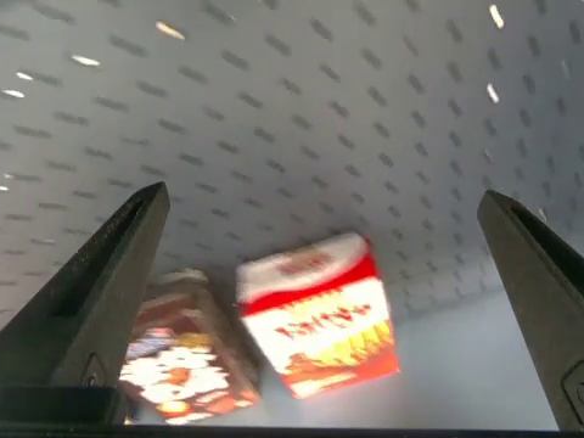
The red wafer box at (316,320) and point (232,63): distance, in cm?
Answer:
They're about 18.5 cm apart.
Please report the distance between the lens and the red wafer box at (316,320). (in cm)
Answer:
I'd estimate 29.7 cm.
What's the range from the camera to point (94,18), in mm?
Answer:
That's 203 mm.
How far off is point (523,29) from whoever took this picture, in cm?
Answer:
It's roughly 24.2 cm from the lens.
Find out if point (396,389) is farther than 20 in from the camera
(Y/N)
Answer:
N.
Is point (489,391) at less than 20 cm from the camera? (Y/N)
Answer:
N.
